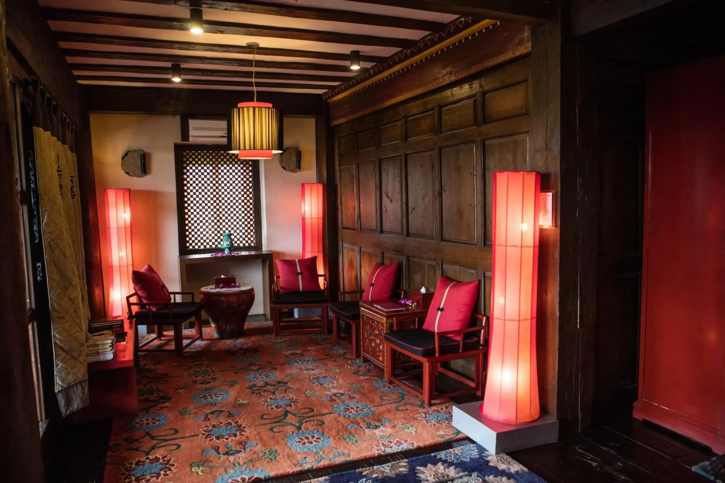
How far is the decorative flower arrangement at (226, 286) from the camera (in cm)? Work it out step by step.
Edges: (213, 286), (242, 285)
Actual size ≈ 34.2 cm
Apparent size = √((242 - 213)² + (286 - 285)²) = 29 px
Focal length ≈ 520 px
Depth = focal length · actual size / apparent size = 520 · 34.2 / 29 = 613.2 cm
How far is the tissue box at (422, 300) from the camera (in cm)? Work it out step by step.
Edges: (408, 295), (433, 295)
Actual size ≈ 22.0 cm
Apparent size = 433 - 408 = 25 px
Depth = focal length · actual size / apparent size = 520 · 22.0 / 25 = 457.6 cm
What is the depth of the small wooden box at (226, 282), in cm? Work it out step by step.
Edges: (214, 282), (236, 281)
Actual size ≈ 26.5 cm
Apparent size = √((236 - 214)² + (282 - 281)²) = 22 px
Depth = focal length · actual size / apparent size = 520 · 26.5 / 22 = 626.4 cm
